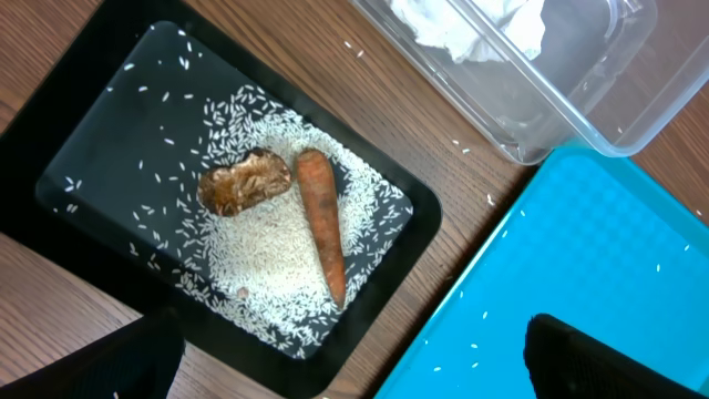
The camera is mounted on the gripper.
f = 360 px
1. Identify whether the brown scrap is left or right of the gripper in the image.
Left
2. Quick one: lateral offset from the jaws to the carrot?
Left 1.0 inches
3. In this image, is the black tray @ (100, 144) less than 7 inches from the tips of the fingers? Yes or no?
No
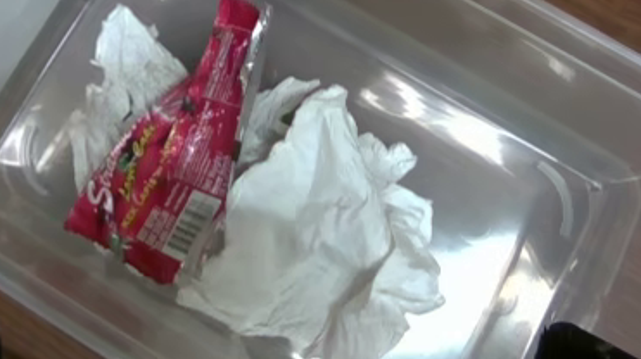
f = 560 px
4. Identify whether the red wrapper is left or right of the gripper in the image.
Left
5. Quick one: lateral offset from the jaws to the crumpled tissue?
Right 0.9 inches
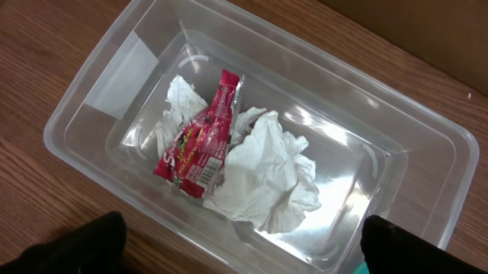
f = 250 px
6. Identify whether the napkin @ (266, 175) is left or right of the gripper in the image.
Right
